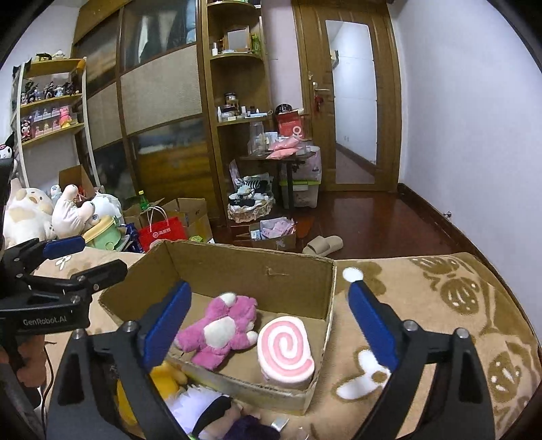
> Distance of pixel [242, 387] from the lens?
about 11.4 centimeters
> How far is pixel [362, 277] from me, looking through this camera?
about 31.4 centimeters
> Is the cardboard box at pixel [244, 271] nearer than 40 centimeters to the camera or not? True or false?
true
